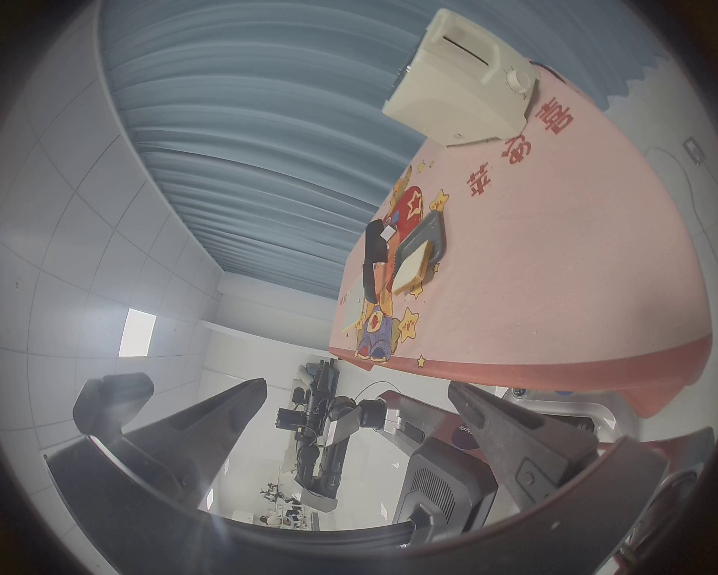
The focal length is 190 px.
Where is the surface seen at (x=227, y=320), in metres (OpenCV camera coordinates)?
(-2.872, 0.746, 3.731)

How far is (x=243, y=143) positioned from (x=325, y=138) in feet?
1.838

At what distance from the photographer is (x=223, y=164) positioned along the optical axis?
1.098 metres

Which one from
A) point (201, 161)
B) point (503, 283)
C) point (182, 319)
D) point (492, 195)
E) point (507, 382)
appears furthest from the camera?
point (182, 319)

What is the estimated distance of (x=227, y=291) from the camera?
379.6 cm

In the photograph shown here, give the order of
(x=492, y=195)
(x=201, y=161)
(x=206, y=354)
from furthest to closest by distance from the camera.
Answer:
(x=206, y=354) → (x=201, y=161) → (x=492, y=195)

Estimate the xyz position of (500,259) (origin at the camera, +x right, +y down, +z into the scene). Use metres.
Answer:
(0.156, -0.030, 0.186)

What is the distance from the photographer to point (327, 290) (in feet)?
12.191

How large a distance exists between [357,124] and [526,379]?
113.8cm

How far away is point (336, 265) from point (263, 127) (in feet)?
5.737

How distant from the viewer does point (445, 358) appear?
0.770 ft

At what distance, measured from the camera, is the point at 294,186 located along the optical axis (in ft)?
4.144

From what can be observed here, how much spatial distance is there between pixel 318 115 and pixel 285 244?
1592 mm

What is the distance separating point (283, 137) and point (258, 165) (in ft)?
0.903

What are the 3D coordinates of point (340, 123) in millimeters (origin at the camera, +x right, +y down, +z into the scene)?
(-98, -830, 812)

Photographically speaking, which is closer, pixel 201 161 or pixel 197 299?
pixel 201 161

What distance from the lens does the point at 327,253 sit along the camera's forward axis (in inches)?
85.95

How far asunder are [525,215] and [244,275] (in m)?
4.608

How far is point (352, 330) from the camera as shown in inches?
27.43

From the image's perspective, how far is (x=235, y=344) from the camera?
12.416ft

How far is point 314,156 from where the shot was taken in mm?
1018

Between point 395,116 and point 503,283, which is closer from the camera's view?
point 503,283
